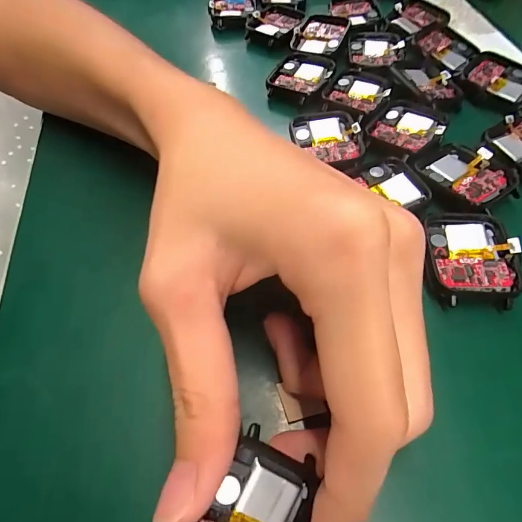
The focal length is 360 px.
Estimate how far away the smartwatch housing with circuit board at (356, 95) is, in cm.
22.7
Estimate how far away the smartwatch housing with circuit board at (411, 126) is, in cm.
20.6
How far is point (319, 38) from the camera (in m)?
0.260
